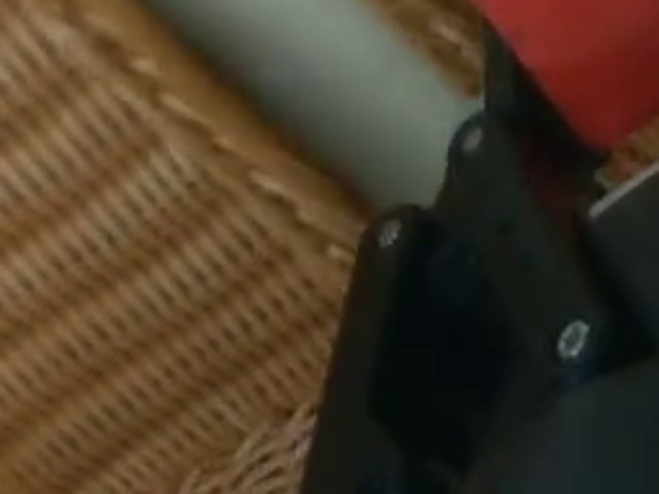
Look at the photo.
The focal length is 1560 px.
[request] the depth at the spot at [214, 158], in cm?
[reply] 32.8 centimetres
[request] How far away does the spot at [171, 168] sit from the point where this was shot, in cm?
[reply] 39.5 centimetres
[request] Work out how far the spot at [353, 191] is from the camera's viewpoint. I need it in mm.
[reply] 416 millimetres
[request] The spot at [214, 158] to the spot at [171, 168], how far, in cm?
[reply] 6.9 centimetres
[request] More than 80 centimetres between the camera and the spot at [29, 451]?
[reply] nope
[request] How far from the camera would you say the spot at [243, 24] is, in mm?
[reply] 383 millimetres
